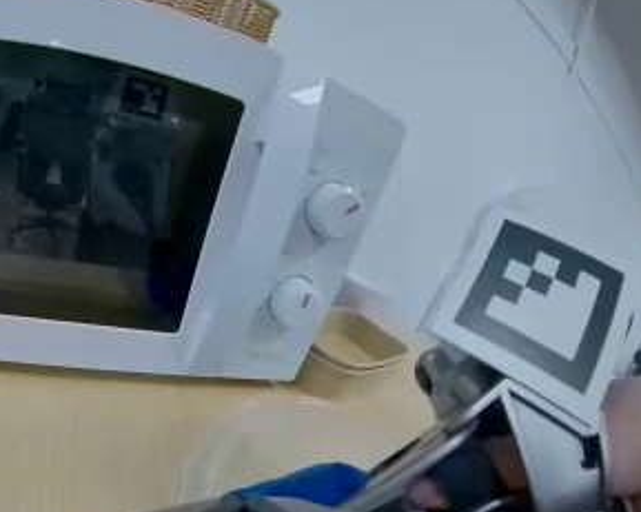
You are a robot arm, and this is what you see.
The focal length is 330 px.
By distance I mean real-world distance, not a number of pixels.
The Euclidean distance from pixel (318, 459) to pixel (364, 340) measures 9.5in.
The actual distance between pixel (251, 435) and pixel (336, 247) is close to 6.4in.
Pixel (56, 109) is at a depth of 5.8in.
